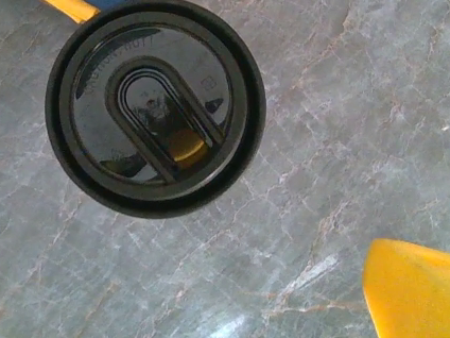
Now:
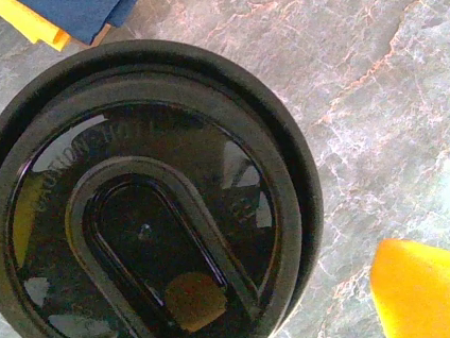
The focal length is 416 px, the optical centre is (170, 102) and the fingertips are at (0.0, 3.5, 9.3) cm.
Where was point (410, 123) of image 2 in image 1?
[365, 85]
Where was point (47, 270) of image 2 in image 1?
[97, 131]
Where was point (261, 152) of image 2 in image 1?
[218, 49]
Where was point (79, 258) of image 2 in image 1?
[117, 117]
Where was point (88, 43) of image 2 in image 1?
[114, 7]
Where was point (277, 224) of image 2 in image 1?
[231, 94]
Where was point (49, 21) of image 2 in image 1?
[88, 4]
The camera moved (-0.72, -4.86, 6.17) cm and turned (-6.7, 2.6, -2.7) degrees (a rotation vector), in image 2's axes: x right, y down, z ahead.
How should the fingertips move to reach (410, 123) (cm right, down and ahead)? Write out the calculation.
Same point in image 1: (365, 85)
Lens distortion: small
Corrected for the turn = (365, 85) rotated by (6.7, -2.6, 2.7) degrees = (346, 45)
Disparity in y = 45 - 123 = -78 px
Pixels from centre = 45 - 102 = -57 px
Depth = (focal length * move down - pixels from centre * move ahead) / disparity = (416 * (-4.86) - (-57) * 6.17) / (-78) = (-2021.76 - (-351.69)) / (-78) = -1670.07 / (-78) = 21.4 cm
Right of the camera = (x - centre x) * depth / focal length = (410 - 170) * 21.4 / 416 = 12.3 cm
Down from the camera = (y - centre y) * depth / focal length = (123 - 102) * 21.4 / 416 = 1.1 cm
From the fingertips = (right, down, depth) - fingertips = (12.3, 1.1, 21.4) - (0.0, 3.5, 9.3) = (12.3, -2.4, 12.1) cm
If I closed now, would that point be between the fingertips? no
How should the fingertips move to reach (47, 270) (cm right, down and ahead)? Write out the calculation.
Same point in image 1: (97, 131)
Lens distortion: small
Corrected for the turn = (97, 131) rotated by (6.7, -2.6, 2.7) degrees = (77, 78)
Disparity in y = 78 - 270 = -192 px
Pixels from centre = 78 - 102 = -24 px
Depth = (focal length * move down - pixels from centre * move ahead) / disparity = (416 * (-4.86) - (-24) * 6.17) / (-192) = (-2021.76 - (-148.08)) / (-192) = -1873.68 / (-192) = 9.8 cm
Right of the camera = (x - centre x) * depth / focal length = (47 - 170) * 9.8 / 416 = -2.9 cm
Down from the camera = (y - centre y) * depth / focal length = (270 - 102) * 9.8 / 416 = 4.0 cm
From the fingertips = (right, down, depth) - fingertips = (-2.9, 4.0, 9.8) - (0.0, 3.5, 9.3) = (-2.9, 0.5, 0.5) cm
If I closed now, would that point be between the fingertips? maybe
